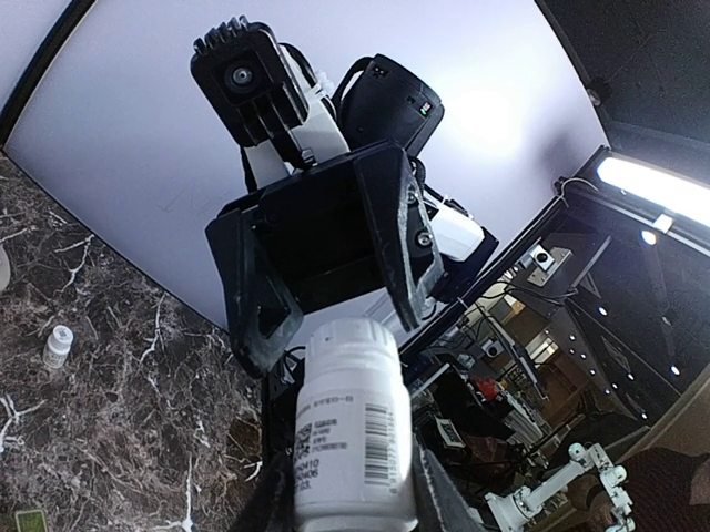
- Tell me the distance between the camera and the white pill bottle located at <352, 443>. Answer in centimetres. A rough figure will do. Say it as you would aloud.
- Eight centimetres.
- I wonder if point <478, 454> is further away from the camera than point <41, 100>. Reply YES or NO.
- YES.
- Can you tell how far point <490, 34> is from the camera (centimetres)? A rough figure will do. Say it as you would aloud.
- Sixty-two centimetres.
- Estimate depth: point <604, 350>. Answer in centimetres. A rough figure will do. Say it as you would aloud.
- Four hundred ninety centimetres.
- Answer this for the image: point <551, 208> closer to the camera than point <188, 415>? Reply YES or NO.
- NO.
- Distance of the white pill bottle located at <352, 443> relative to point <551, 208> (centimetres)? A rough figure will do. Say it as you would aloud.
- Eighty-eight centimetres.
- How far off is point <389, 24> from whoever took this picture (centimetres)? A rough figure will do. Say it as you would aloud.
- Sixty centimetres.
